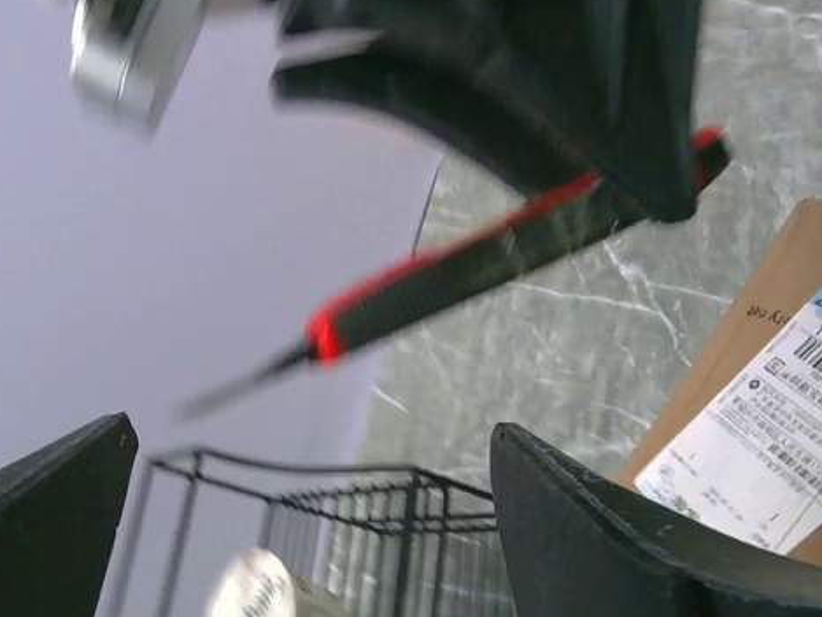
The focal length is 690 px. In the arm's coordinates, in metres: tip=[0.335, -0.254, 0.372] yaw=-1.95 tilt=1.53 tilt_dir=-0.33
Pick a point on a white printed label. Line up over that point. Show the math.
White printed label: pixel (800, 432)
Going straight down, the gripper lands: right of the image
Error right in the image: about 0.028 m (as if seen from straight overhead; perspective puts the point's pixel left of the landing spot)
Error up in the image: about 0.081 m
Image right, in the arm's axes = (cos(yaw), sin(yaw)) = (cos(-1.95), sin(-1.95)) = (-0.370, -0.929)
Image up, in the arm's axes = (-sin(yaw), cos(yaw)) = (0.929, -0.370)
Move = error right * image right + error up * image up = 0.028 * (-0.370, -0.929) + 0.081 * (0.929, -0.370) = (0.065, -0.056) m
New position = tip + move = (0.335, -0.254) + (0.065, -0.056) = (0.400, -0.310) m
Length of the move = sqrt(0.065^2 + (-0.056)^2) = 0.086 m
Lined up before moving (within 0.02 m)? 0.086 >= 0.02, so no
